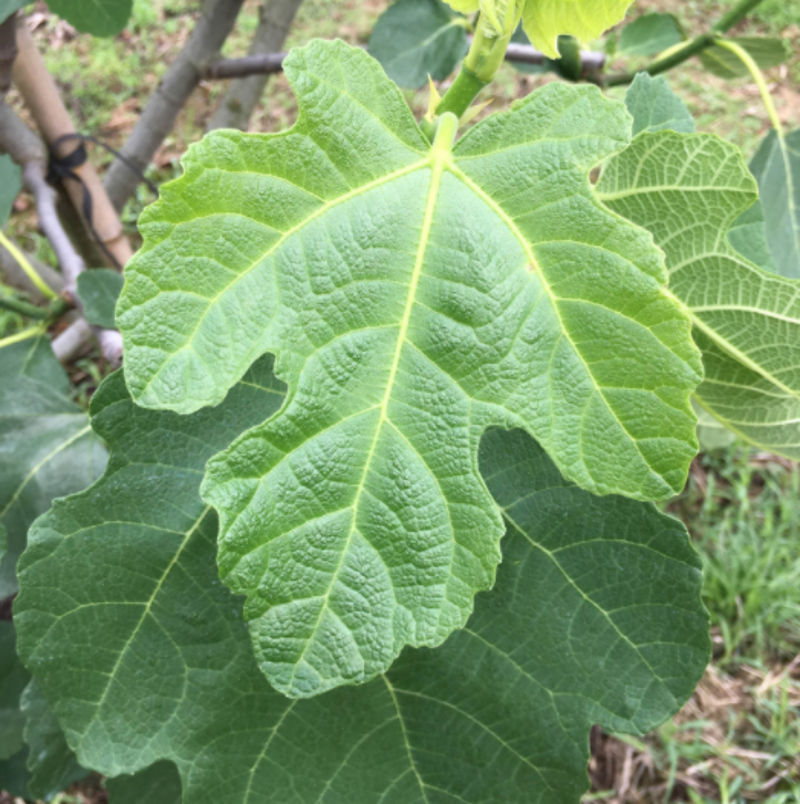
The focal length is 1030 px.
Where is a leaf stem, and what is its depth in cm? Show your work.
Location: (757, 80)
Edge pixels: (730, 40), (783, 133)
Size in the image = √((783 - 730)² + (133 - 40)²) = 107 px
Actual size ≈ 4.0 cm
Depth = focal length · actual size / size in the image = 1030 · 4.0 / 107 = 38.5 cm
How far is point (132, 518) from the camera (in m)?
0.300
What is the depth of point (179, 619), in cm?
30.2
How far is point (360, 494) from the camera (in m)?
0.262
